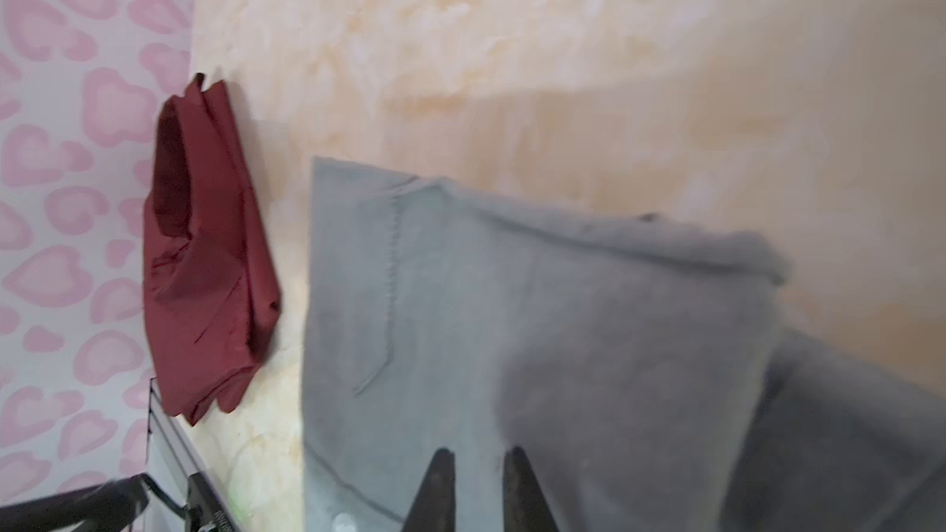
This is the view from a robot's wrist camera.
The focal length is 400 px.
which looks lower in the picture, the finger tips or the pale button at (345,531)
the pale button at (345,531)
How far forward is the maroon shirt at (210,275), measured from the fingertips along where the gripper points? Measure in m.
0.233 meters
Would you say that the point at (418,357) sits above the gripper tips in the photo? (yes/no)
yes
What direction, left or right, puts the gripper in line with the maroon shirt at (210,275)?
left
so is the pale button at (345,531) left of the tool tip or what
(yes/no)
yes
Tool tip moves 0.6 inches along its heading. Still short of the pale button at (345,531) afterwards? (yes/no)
yes
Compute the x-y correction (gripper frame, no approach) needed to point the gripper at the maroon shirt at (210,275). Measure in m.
left: 0.221 meters, down: 0.088 meters
